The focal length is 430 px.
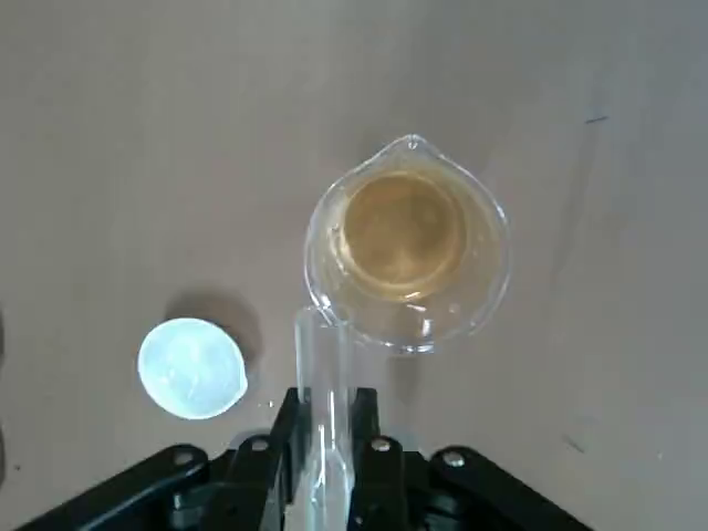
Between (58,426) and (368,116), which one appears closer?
(368,116)

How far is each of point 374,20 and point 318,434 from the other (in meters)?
0.210

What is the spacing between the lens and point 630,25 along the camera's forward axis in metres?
0.224

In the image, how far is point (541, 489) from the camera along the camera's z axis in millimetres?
296

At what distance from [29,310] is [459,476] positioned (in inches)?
12.07

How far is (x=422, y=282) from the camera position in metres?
0.240

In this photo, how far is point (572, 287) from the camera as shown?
10.23 inches

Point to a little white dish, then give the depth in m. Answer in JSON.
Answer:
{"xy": [190, 368], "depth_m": 0.265}

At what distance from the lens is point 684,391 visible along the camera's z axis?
27.2 cm

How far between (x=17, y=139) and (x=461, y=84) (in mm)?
264

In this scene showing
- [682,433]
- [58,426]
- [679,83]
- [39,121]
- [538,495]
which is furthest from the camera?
[58,426]

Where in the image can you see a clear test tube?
(323, 377)

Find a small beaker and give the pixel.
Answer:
[408,237]

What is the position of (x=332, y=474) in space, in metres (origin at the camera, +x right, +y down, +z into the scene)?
(-0.009, 0.081, 0.171)

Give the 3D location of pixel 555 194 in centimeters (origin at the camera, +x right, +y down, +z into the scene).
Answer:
(11.5, -4.5, 24.7)

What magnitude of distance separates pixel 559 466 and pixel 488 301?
13.1cm

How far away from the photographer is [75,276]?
0.905ft

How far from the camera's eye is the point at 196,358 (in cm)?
26.3

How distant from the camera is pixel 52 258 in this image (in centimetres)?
27.4

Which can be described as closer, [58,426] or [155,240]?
[155,240]
